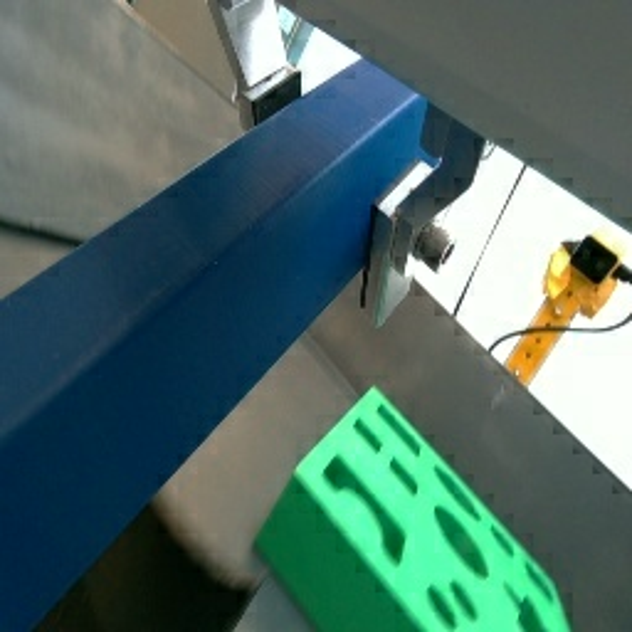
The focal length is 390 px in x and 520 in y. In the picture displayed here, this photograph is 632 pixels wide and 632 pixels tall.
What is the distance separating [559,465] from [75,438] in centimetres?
52.5

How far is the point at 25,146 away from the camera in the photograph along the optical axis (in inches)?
12.05

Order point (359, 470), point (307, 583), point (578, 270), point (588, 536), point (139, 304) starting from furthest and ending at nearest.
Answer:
point (578, 270) → point (588, 536) → point (359, 470) → point (307, 583) → point (139, 304)

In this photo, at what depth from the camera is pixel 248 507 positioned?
261mm

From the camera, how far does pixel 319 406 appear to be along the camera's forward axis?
443mm

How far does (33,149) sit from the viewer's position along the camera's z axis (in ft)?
1.021

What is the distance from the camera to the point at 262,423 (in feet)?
1.128

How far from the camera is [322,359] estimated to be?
1.820 feet

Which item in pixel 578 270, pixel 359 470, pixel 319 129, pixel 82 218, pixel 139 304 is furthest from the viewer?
pixel 578 270

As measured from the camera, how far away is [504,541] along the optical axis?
14.90 inches

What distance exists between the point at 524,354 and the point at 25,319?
0.583 meters

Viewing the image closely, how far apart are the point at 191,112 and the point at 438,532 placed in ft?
1.474

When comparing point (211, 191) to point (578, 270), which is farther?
point (578, 270)

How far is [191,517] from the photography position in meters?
0.227

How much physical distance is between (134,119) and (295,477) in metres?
0.337

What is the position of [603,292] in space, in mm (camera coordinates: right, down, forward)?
(382, -23, 494)

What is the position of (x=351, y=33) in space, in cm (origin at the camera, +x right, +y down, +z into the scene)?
(0.8, -4.1, 7.4)

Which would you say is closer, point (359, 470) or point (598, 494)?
point (359, 470)

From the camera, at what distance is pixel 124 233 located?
0.299 ft

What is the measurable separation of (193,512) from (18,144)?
259mm

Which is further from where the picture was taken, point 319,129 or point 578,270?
point 578,270

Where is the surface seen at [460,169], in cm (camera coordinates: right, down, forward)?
(3.9, -2.8, 9.8)

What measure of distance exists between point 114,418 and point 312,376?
16.14 inches
